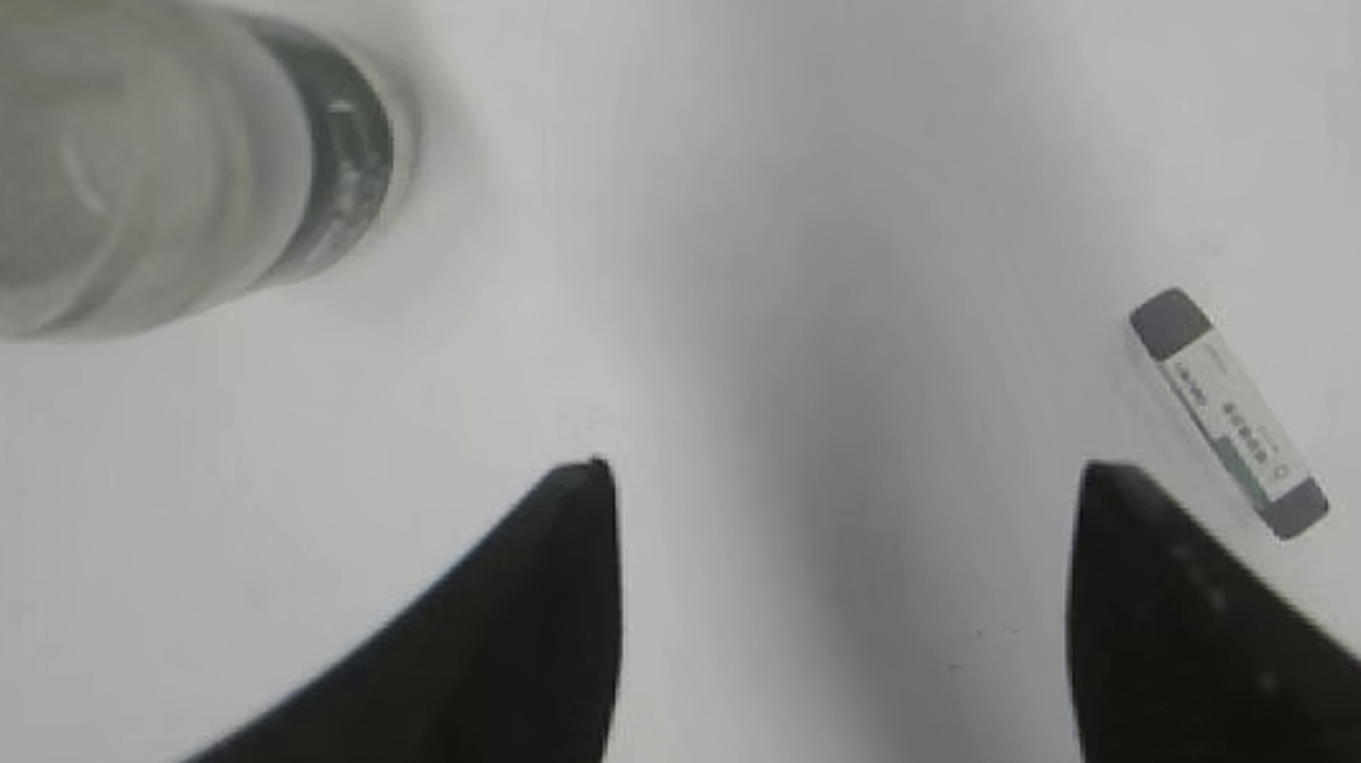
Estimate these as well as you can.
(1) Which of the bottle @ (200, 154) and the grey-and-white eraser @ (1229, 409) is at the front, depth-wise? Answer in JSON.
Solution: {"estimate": "bottle"}
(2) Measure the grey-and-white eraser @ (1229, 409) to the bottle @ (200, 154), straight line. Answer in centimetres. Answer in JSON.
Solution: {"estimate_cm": 23.9}
